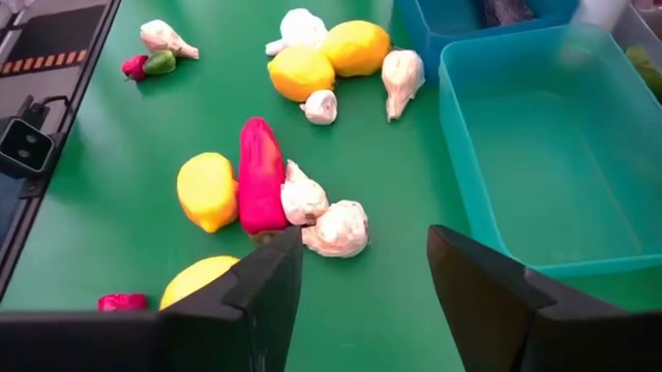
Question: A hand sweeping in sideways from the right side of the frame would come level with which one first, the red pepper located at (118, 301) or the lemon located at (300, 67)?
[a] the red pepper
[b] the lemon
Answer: [b]

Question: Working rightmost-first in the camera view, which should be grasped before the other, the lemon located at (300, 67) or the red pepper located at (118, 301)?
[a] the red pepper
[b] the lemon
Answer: [b]

